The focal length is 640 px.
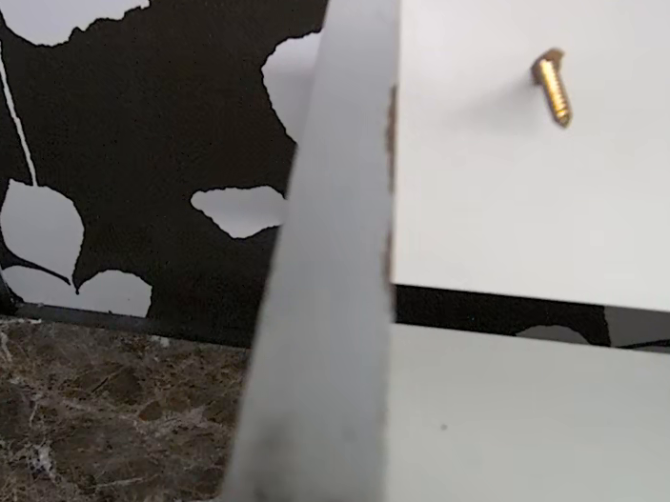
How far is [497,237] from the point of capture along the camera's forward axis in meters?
0.156

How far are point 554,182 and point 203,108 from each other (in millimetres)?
312

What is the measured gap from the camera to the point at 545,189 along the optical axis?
0.479ft

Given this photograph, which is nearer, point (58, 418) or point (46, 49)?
point (46, 49)

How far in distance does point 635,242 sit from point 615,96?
0.036 m

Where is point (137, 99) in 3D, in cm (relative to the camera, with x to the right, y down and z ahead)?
(-13.2, -9.4, 41.7)

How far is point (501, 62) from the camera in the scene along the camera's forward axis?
5.10 inches

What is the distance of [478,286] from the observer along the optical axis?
6.52 inches

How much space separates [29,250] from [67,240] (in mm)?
40

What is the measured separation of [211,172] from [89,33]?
115 millimetres

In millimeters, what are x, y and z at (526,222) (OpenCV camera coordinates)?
(43, -6, 152)

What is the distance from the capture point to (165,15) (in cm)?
38.0

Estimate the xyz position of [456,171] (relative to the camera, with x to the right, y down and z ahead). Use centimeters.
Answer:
(2.6, -1.7, 14.6)

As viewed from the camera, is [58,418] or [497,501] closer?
[497,501]

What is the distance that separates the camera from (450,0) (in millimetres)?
124

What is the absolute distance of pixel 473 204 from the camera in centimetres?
15.1

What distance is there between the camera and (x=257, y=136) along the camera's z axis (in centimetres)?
42.6

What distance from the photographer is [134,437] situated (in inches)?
17.77

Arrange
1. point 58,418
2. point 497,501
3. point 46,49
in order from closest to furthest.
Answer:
point 497,501
point 46,49
point 58,418

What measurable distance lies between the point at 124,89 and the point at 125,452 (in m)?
0.236

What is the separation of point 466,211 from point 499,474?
64 millimetres

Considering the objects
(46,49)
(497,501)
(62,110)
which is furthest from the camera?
(62,110)
